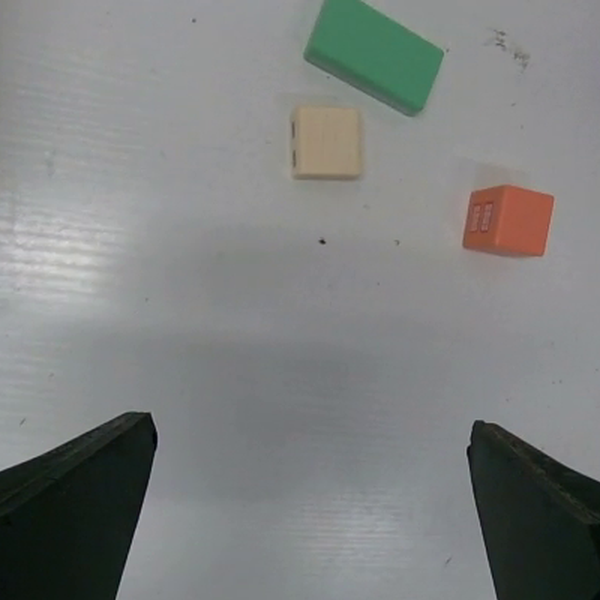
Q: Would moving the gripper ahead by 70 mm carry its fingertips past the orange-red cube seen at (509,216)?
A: no
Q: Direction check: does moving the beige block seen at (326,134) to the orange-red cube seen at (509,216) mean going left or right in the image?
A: right
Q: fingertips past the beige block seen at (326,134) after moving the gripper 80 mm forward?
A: no
